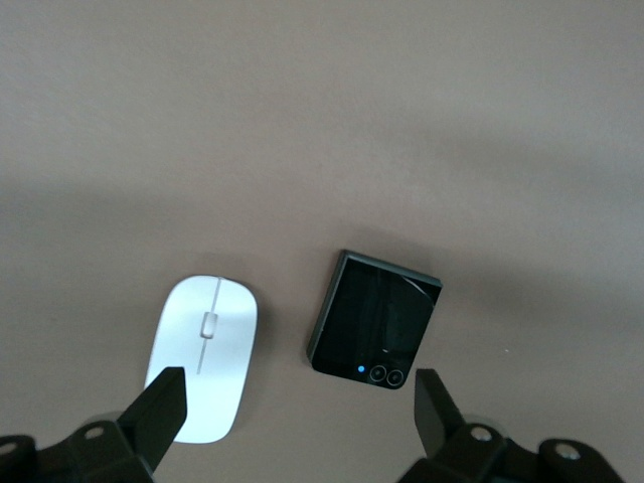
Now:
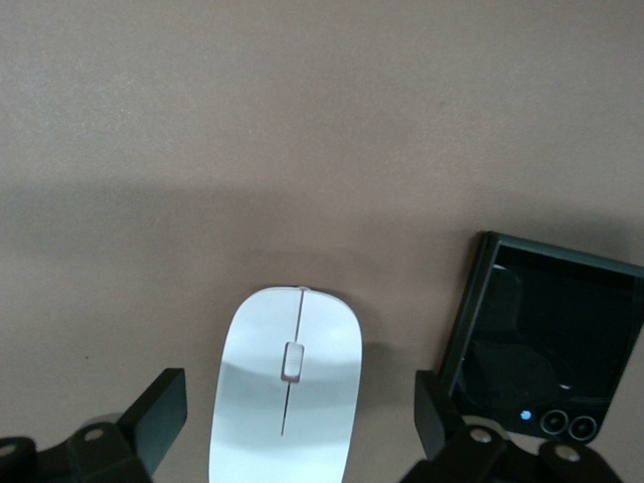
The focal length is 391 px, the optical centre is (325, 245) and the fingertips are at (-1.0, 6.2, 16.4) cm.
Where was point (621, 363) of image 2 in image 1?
[419, 337]
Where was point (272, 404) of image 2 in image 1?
[192, 352]
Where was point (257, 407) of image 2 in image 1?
[181, 354]
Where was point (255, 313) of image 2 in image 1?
[185, 293]
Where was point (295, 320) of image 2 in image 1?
[212, 298]
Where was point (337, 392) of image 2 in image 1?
[238, 346]
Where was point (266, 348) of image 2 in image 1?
[191, 316]
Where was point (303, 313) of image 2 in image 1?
[219, 294]
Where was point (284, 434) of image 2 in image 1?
[200, 373]
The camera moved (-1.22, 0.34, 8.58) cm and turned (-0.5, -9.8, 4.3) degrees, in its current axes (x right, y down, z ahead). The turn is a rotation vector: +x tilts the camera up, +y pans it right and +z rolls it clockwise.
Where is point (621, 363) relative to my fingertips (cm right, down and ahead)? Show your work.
Match in image 1: (419, 337)
Lens distortion: small
Without the rotation = (419, 337) rotated by (0.5, 9.8, -4.3) degrees = (500, 328)
Shift in x = 500 - 621 = -121 px
Pixels from centre = 500 - 325 = 175 px
Depth = (focal length * move right - pixels from centre * move ahead) / shift = (391 * (-1.22) - 175 * 8.58) / (-121) = (-477.02 - 1501.5) / (-121) = -1978.52 / (-121) = 16.4 cm
Right of the camera ≈ 12.6 cm
Down from the camera ≈ 5.0 cm
Offset = (right, down, depth) - fingertips = (12.6, 5.0, 16.4) - (-1.0, 6.2, 16.4) = (13.6, -1.2, 0.0) cm
If I closed now, would that point be between the fingertips? no
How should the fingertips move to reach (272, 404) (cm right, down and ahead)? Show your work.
Match in image 1: (192, 352)
Lens distortion: small
Without the rotation = (192, 352) rotated by (0.5, 9.8, -4.3) degrees = (271, 351)
Shift in y = 351 - 404 = -53 px
Pixels from centre = 351 - 245 = 106 px
Depth = (focal length * move down - pixels from centre * move ahead) / shift = (391 * 0.34 - 106 * 8.58) / (-53) = (132.94 - 909.48) / (-53) = -776.54 / (-53) = 14.7 cm
Right of the camera = (x - centre x) * depth / focal length = (272 - 325) * 14.7 / 391 = -2.0 cm
Down from the camera = (y - centre y) * depth / focal length = (404 - 245) * 14.7 / 391 = 6.0 cm
Offset = (right, down, depth) - fingertips = (-2.0, 6.0, 14.7) - (-1.0, 6.2, 16.4) = (-1.0, -0.2, -1.7) cm
If I closed now, would that point be between the fingertips? yes
